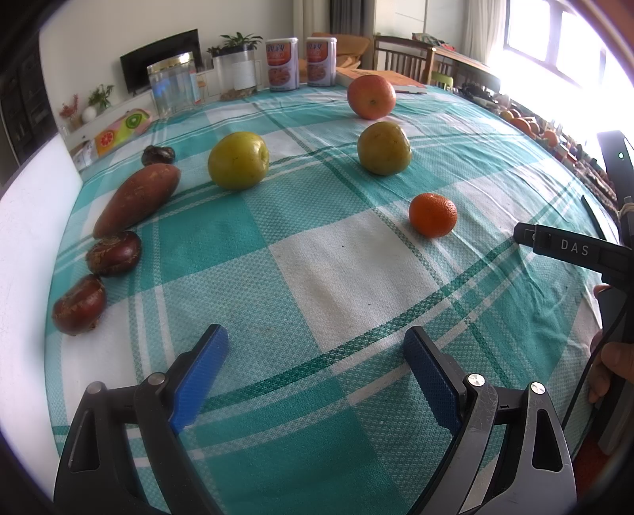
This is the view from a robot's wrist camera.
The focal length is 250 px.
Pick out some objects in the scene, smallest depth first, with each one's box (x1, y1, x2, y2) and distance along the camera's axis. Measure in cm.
brown chestnut: [86, 231, 141, 277], 12.3 cm
reddish-brown sweet potato: [93, 163, 181, 239], 15.0 cm
brown chestnut: [141, 145, 175, 166], 20.0 cm
red apple: [347, 74, 396, 120], 25.6 cm
clear plastic jar: [147, 52, 201, 119], 28.9 cm
clear plastic jar: [213, 44, 257, 101], 32.8 cm
red and white can: [265, 37, 300, 91], 33.3 cm
red and white can: [306, 37, 337, 86], 35.7 cm

